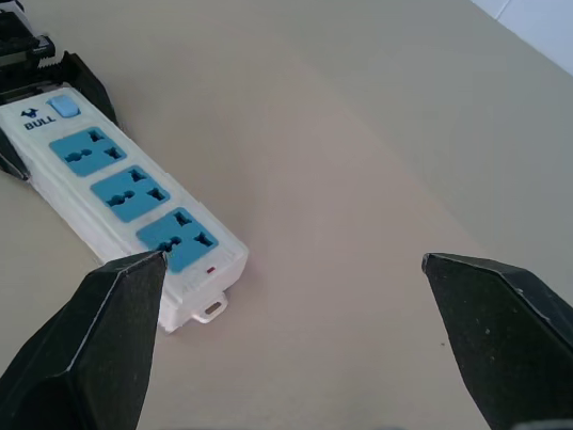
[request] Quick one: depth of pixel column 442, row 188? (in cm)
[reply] 35.0 centimetres.
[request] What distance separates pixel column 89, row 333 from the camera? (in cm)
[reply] 6.1 centimetres.
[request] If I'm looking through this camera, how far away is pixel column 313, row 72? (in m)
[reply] 0.395 metres.
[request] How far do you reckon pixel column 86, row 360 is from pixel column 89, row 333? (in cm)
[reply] 0.4 centimetres.
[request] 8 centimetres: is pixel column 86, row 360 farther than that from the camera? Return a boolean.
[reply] False
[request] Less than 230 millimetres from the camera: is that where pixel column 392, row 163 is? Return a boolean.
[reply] False
